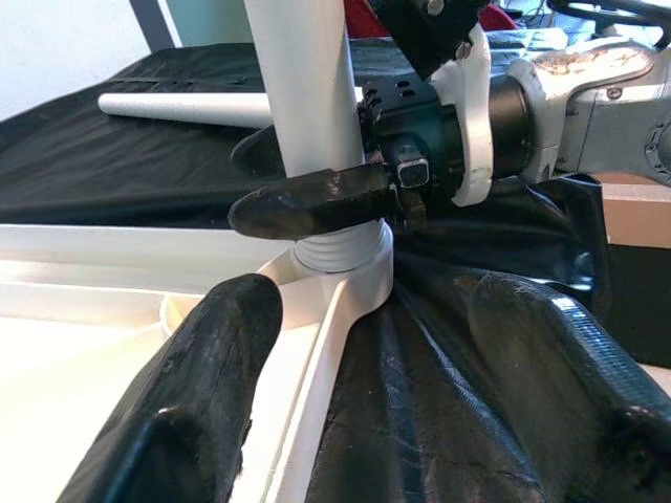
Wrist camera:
What's the distance to the point at (x=38, y=51) from the camera position? Approx. 61.4 cm.
Judging from the image, how far is the point at (x=218, y=122) from the point at (x=38, y=51)? Approx. 41.2 cm.
What's the z-distance of the point at (x=20, y=342) from the camera? Approx. 22.9 cm.
What's the length of the vector from the point at (x=165, y=130) to the point at (x=432, y=268)? Approx. 35.1 cm.
